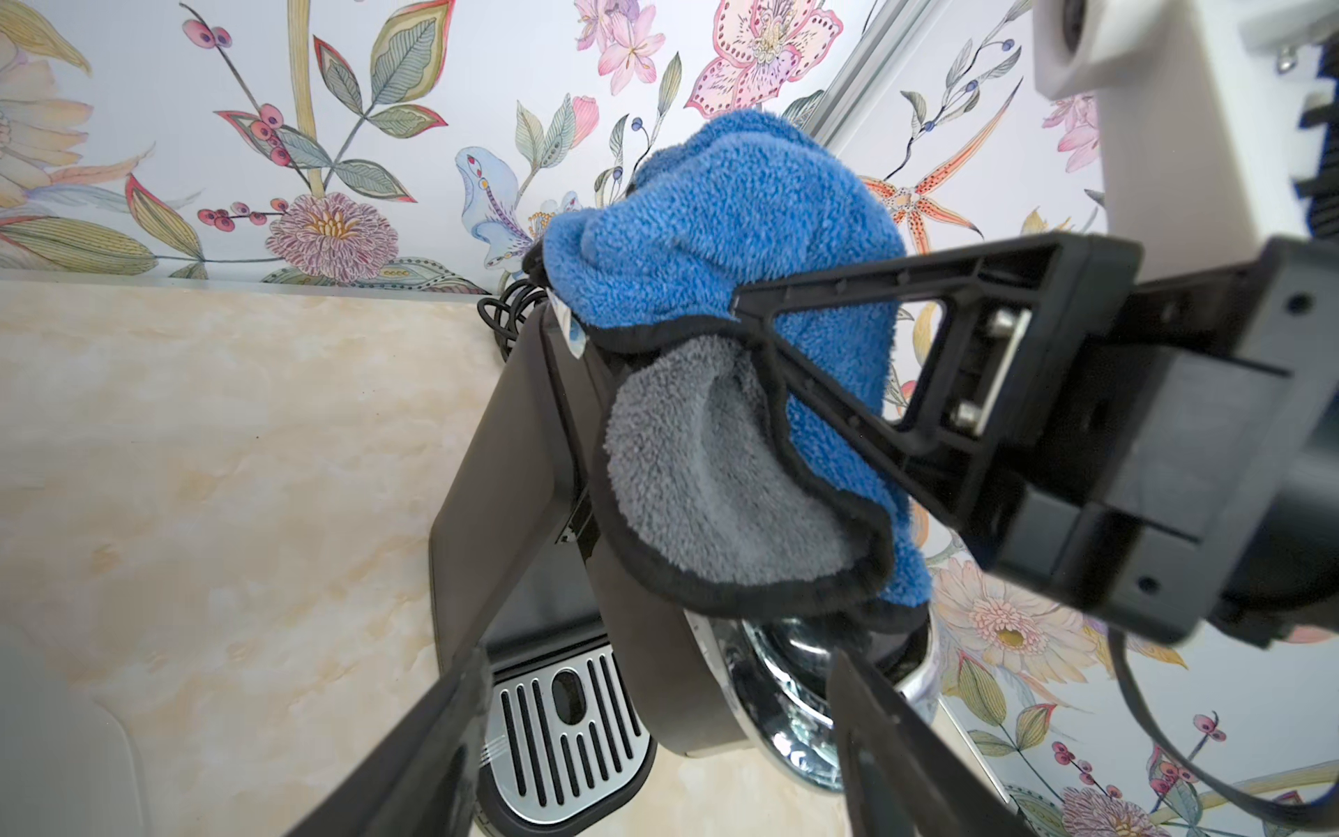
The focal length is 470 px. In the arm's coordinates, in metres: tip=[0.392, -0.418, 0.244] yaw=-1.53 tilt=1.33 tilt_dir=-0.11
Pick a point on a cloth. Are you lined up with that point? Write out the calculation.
Cloth: at (725, 217)
Where the gripper would land if lowered vertically: (425, 836)
Error right in the image ≈ -0.011 m (measured parallel to the ground, though from here the point appears right of the landing spot)
Error up in the image ≈ 0.089 m
Image right, in the arm's axes = (cos(yaw), sin(yaw)) = (cos(-1.53), sin(-1.53)) = (0.041, -0.999)
Image up, in the arm's axes = (-sin(yaw), cos(yaw)) = (0.999, 0.041)
Move = error right × image right + error up × image up = -0.011 × (0.041, -0.999) + 0.089 × (0.999, 0.041) = (0.088, 0.015) m
New position = tip + move = (0.392, -0.418) + (0.088, 0.015) = (0.480, -0.403) m
Distance to move = √(0.088² + 0.015²) = 0.089 m
Lined up (within 0.02 m)? 0.089 ≥ 0.02, so no
